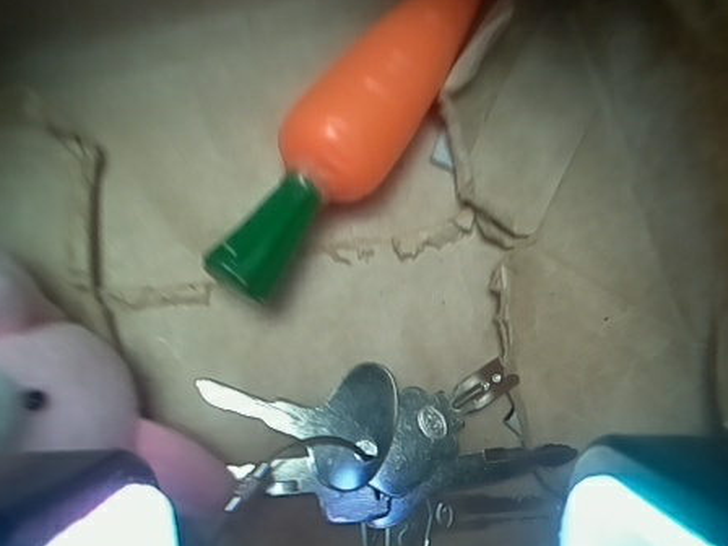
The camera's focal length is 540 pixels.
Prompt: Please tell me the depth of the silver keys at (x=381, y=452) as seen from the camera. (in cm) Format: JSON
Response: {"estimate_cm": 13.7}

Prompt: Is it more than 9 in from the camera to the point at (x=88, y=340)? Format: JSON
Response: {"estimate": false}

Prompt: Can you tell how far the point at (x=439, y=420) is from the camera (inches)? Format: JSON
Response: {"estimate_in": 5.7}

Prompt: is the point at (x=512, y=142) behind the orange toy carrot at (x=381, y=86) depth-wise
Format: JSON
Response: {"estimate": true}

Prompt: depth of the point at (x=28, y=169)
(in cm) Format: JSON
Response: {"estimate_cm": 13.6}

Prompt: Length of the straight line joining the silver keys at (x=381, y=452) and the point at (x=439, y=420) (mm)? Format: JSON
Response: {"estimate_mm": 19}

